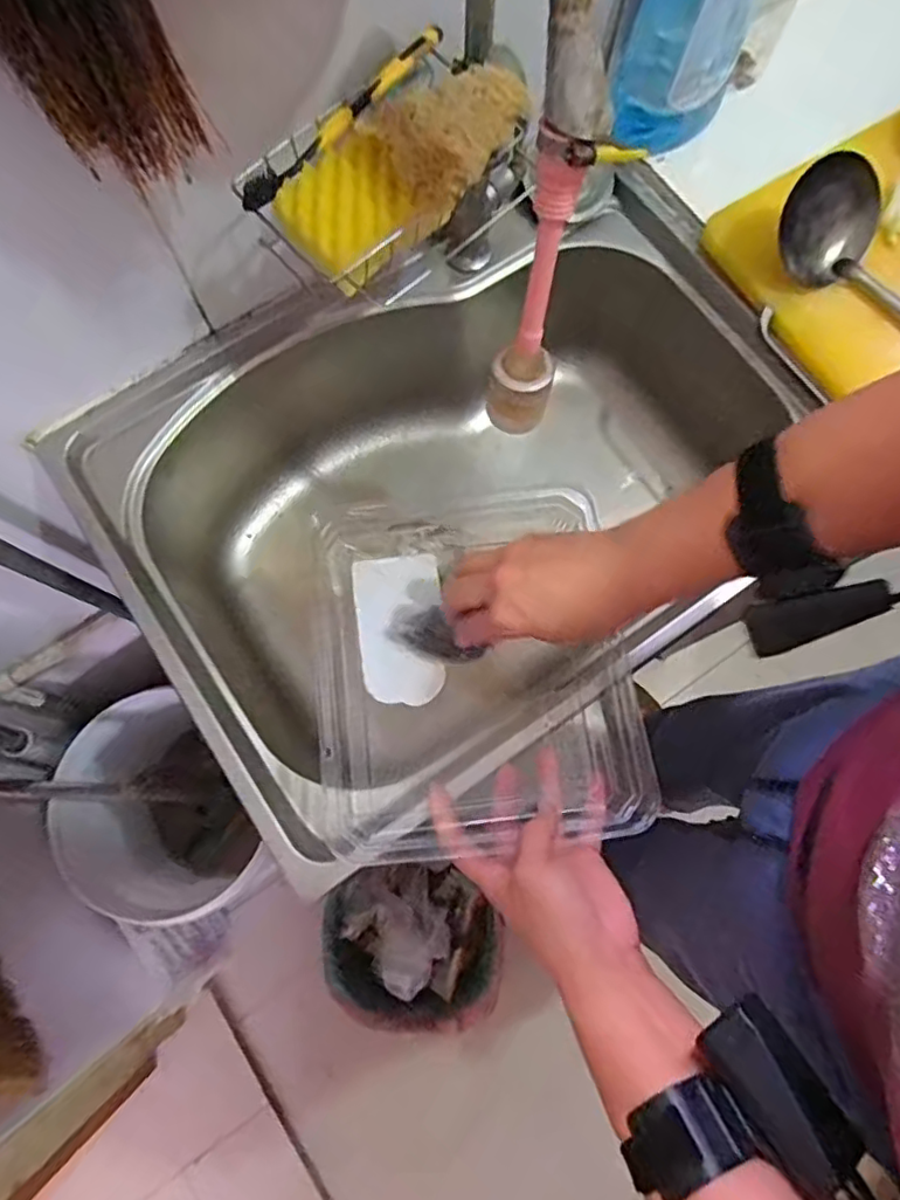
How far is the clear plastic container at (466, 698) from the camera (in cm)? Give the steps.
Edge pixels: (485, 500), (485, 838)
Real size ≈ 24.7 cm
Size in pixels = 838 - 500 = 338 px
Focal length ≈ 660 px
Distance from the camera = focal length * real size / size in pixels = 660 * 24.7 / 338 = 48.2 cm
